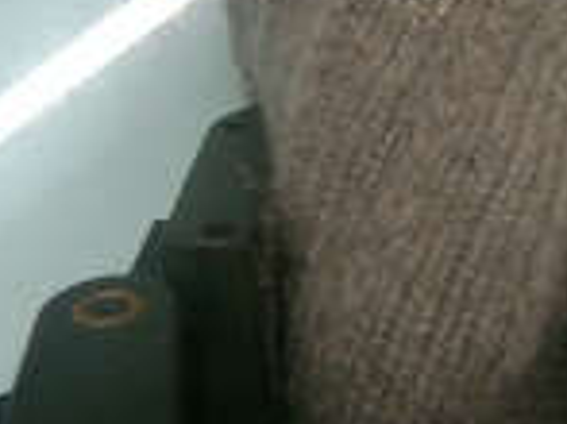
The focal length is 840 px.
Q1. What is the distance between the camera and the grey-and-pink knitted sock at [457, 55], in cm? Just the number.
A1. 8.0

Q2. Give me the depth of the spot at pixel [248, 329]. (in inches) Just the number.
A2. 3.1

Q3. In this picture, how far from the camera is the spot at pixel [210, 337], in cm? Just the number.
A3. 7.9

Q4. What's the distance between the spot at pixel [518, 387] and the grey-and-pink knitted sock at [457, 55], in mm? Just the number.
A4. 32

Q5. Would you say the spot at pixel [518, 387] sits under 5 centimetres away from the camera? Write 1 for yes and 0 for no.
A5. 0

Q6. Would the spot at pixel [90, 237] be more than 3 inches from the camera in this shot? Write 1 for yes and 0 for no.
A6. 1

